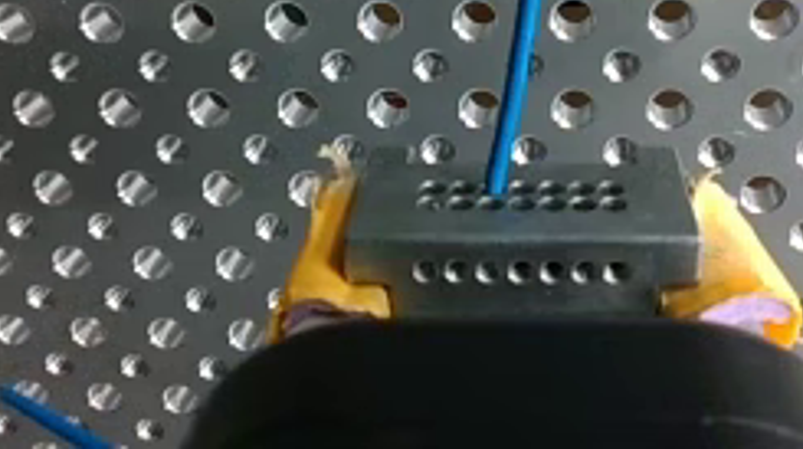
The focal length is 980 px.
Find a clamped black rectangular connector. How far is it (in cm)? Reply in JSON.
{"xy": [571, 247], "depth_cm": 12.7}
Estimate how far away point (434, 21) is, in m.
0.204
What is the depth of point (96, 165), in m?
0.225
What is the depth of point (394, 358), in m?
0.086
